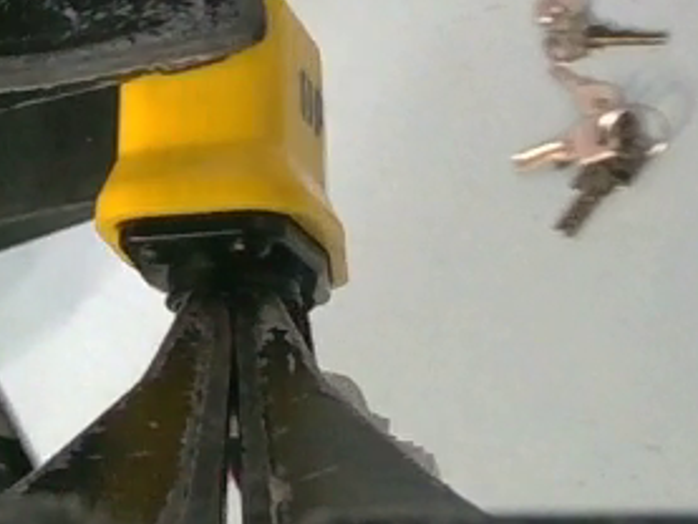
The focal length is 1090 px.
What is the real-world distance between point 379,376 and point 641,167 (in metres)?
0.12

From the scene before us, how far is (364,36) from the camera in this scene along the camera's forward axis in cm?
46.5

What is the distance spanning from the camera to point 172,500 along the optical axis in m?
0.08

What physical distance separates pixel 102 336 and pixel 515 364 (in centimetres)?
19.3

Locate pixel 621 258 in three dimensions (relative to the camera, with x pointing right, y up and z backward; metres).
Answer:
(0.091, 0.002, -0.380)

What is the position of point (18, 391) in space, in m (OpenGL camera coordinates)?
(-0.154, -0.060, -0.495)

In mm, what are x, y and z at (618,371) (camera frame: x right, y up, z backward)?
(87, -35, -368)

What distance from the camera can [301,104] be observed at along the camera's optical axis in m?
0.14

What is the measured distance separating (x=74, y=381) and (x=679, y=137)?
0.27 m

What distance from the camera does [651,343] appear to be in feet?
1.20

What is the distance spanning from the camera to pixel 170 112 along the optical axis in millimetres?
136

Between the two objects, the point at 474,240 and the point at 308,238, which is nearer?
the point at 308,238

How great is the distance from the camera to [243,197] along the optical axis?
0.13m

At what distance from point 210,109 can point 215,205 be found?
0.041ft

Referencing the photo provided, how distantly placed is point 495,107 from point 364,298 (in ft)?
0.29

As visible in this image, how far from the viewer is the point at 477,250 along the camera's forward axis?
1.335 ft

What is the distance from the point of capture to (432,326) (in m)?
0.41

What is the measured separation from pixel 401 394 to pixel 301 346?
11.20 inches

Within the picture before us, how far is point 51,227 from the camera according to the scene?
188 millimetres
